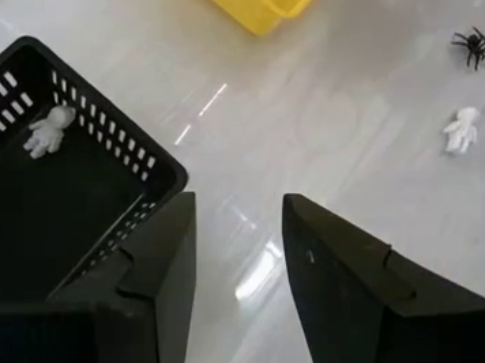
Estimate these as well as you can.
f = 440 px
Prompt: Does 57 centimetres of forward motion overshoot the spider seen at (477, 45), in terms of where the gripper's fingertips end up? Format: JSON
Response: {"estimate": true}

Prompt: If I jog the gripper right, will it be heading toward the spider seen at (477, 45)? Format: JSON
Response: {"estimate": true}

